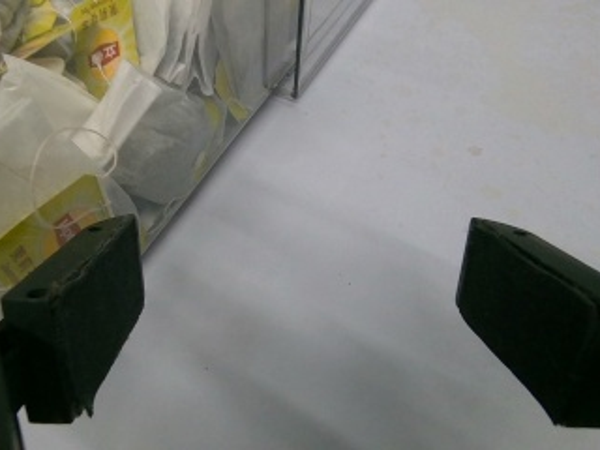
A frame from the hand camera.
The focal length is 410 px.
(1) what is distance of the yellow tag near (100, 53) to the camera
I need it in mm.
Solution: 121
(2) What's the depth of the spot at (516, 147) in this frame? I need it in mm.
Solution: 174
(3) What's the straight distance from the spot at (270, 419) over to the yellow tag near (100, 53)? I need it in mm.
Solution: 120
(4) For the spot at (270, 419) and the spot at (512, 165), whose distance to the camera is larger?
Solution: spot at (512, 165)
